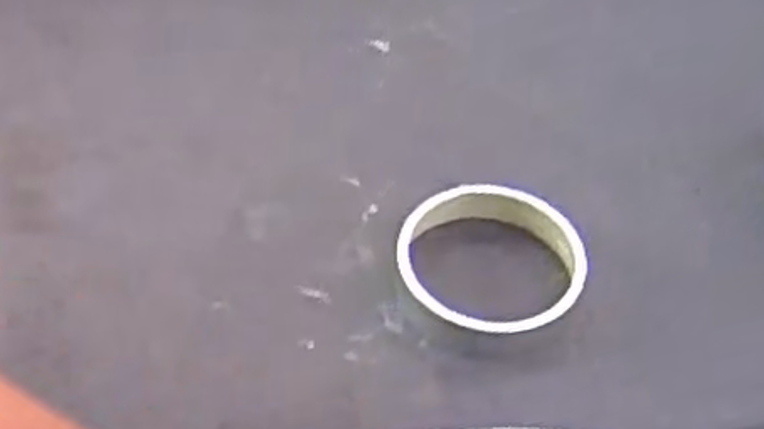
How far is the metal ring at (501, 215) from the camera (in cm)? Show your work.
Edge pixels: (395, 260), (587, 260)
Physical size ~ 6.9 cm
Apparent size = 587 - 395 = 192 px
Focal length ~ 1130 px
Depth = focal length * physical size / apparent size = 1130 * 6.9 / 192 = 40.6 cm
